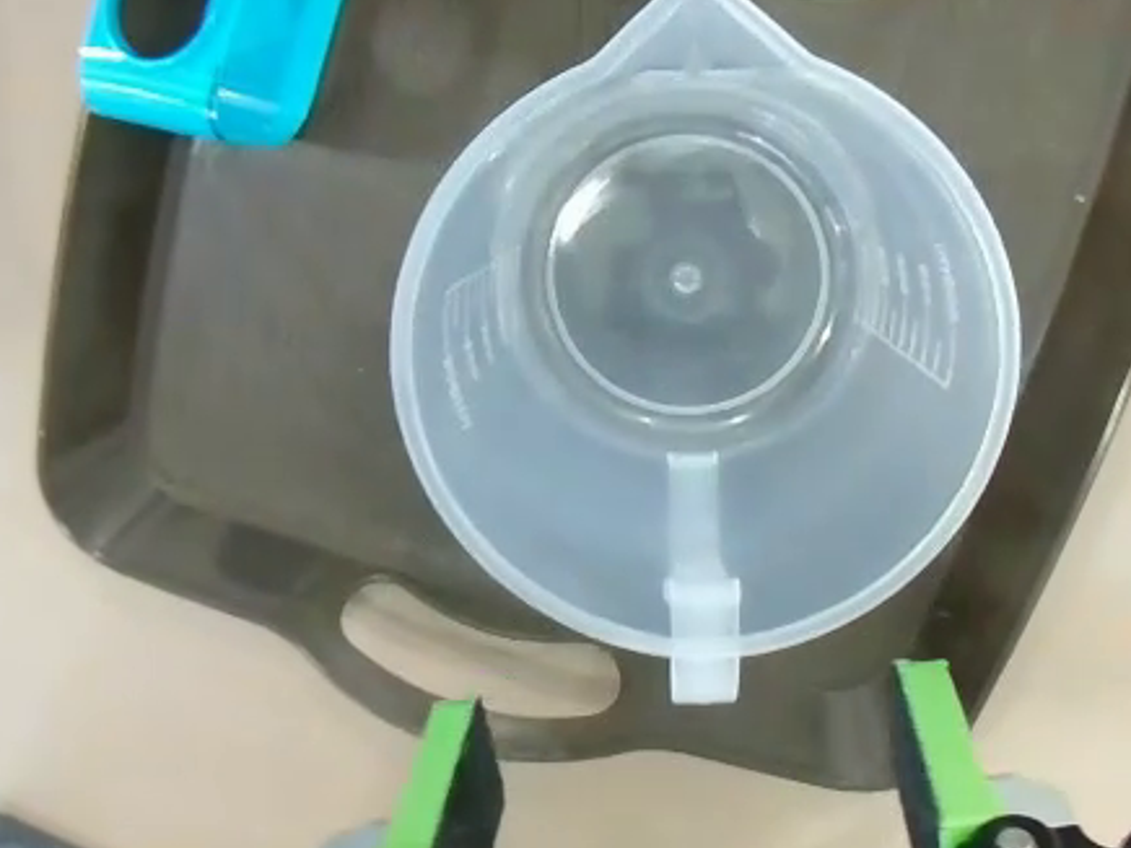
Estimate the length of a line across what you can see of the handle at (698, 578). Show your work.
Physical size ≈ 1.3 cm
Edge pixels: (664, 579), (734, 577)
Size in pixels = sqrt((734 - 664)^2 + (579 - 577)^2) = 70 px
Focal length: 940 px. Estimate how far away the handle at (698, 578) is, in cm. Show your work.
Distance = focal length * physical size / size in pixels = 940 * 1.3 / 70 = 17.5 cm
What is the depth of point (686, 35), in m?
0.12
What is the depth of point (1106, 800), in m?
0.30
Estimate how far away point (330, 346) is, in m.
0.26
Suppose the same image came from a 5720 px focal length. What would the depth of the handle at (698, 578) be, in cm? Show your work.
Distance = focal length * physical size / size in pixels = 5720 * 1.3 / 70 = 106.2 cm
